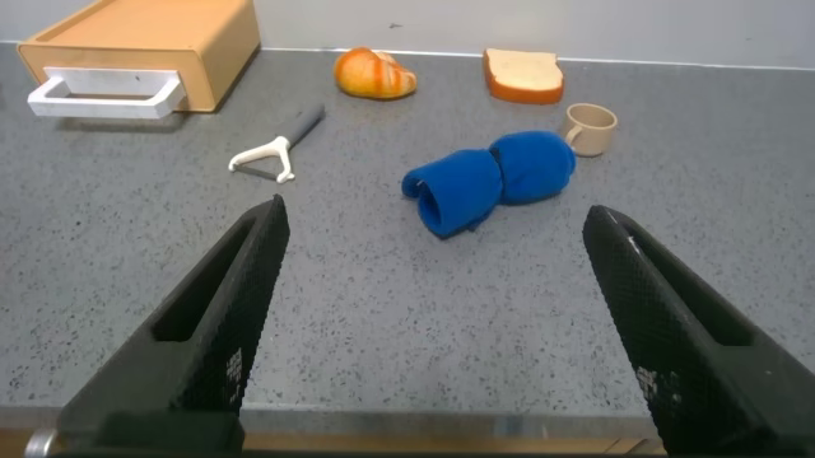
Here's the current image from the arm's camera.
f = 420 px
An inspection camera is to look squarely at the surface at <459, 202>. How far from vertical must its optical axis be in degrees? 57
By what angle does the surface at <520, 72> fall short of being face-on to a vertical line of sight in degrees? 0
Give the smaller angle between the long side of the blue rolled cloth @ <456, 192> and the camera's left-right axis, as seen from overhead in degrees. 21
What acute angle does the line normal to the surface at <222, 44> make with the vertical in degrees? 90
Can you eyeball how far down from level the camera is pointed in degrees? 44
